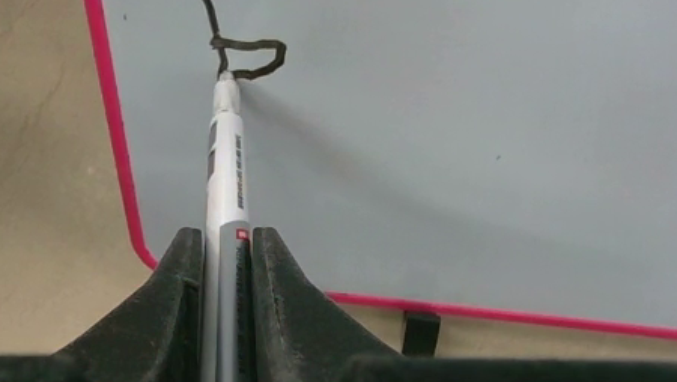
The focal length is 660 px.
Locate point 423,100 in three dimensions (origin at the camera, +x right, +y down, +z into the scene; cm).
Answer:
(2.5, -2.9, 21.0)

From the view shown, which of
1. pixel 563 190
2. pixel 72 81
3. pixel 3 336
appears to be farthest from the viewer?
pixel 72 81

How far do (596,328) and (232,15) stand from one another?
0.192m

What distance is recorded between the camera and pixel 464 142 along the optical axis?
0.220 m

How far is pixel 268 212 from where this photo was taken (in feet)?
0.805

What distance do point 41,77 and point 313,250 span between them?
17.5cm

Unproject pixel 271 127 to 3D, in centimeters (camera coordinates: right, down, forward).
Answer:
(-2.3, -2.2, 22.0)

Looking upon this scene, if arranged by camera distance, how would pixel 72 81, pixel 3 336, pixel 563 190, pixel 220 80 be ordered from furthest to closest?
1. pixel 72 81
2. pixel 3 336
3. pixel 563 190
4. pixel 220 80

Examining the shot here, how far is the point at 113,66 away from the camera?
20.6 centimetres

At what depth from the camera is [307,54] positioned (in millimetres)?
201

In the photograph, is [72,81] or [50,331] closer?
[50,331]

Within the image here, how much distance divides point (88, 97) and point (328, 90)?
16.5 centimetres

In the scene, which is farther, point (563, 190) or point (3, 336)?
point (3, 336)

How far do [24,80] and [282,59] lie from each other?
0.608 ft

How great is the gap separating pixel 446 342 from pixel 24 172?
21.7 centimetres

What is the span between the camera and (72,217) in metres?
0.305

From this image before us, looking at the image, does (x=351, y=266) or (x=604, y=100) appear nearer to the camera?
(x=604, y=100)

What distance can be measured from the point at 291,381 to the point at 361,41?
145 mm

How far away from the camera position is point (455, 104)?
0.691 ft

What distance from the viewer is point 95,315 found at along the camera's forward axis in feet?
0.976

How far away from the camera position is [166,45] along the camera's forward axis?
0.657 feet

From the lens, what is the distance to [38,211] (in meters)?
0.305

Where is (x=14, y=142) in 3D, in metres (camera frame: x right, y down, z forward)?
(-0.165, -0.025, 0.311)
